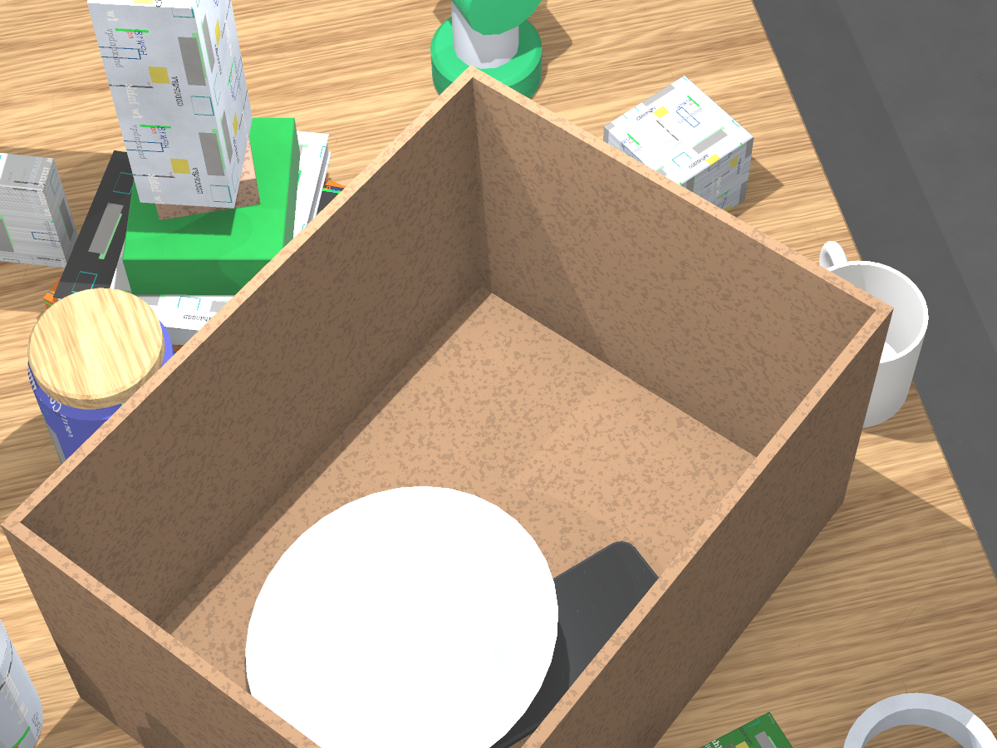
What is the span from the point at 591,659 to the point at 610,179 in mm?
294

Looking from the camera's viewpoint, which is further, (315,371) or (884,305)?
(315,371)

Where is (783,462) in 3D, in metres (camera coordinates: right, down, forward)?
(0.156, 0.048, 1.094)

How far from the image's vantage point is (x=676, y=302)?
1247 millimetres

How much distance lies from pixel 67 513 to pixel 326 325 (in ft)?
0.716

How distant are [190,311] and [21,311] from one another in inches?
5.87

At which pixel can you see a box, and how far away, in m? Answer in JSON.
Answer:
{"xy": [177, 95], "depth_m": 1.192}

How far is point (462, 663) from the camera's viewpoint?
3.984 ft

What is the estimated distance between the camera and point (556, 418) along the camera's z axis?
133.7 cm

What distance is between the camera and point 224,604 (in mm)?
1265

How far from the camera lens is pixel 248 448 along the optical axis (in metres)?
1.230

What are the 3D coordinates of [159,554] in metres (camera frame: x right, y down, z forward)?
(-0.204, 0.109, 1.207)

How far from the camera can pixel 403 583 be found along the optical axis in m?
1.252

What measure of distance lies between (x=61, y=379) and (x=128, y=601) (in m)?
0.140

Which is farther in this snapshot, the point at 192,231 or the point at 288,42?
the point at 288,42

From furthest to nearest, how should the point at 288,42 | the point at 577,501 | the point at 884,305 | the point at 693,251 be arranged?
the point at 288,42, the point at 577,501, the point at 693,251, the point at 884,305

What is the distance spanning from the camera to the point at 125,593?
3.923 feet

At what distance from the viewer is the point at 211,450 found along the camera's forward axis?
1.191 m
